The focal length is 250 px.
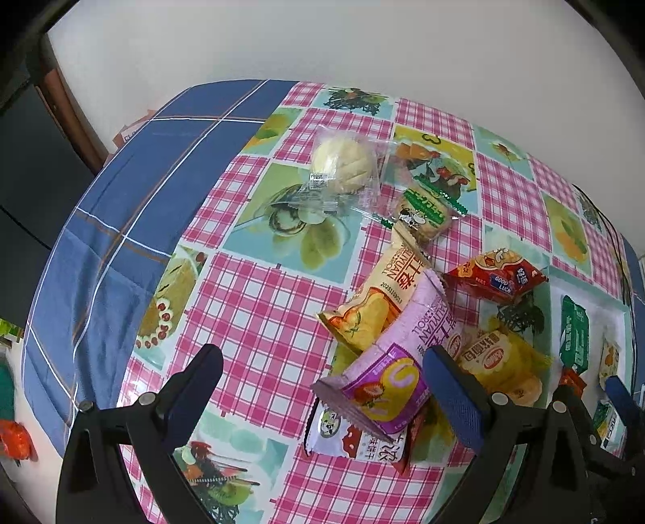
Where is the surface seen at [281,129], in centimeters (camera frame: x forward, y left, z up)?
(27.6, 5.2, 19.0)

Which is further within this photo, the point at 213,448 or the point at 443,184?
the point at 443,184

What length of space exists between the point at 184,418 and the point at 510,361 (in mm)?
187

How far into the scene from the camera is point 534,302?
0.190 metres

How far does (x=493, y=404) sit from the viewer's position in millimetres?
61

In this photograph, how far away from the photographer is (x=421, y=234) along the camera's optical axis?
19.9 centimetres

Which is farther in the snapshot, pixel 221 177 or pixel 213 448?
pixel 221 177

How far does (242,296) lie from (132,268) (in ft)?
0.446

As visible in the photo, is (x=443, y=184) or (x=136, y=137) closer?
(x=443, y=184)

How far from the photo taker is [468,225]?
222 mm

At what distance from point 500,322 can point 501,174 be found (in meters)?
0.207

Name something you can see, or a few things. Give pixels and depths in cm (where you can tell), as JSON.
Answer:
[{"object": "checked tablecloth", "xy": [258, 306], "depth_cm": 19.2}, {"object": "clear-wrapped bun", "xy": [343, 161]}, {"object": "green-topped biscuit packet", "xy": [423, 214], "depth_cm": 20.3}, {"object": "white packet", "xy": [355, 439], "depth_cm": 13.2}]

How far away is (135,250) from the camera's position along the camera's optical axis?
212 mm

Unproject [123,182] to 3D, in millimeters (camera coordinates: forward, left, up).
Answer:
(256, 288, 137)

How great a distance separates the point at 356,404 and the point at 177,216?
244 mm

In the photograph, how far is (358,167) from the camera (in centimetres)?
20.5

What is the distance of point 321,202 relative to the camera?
230 mm

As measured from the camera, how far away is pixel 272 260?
0.677 ft
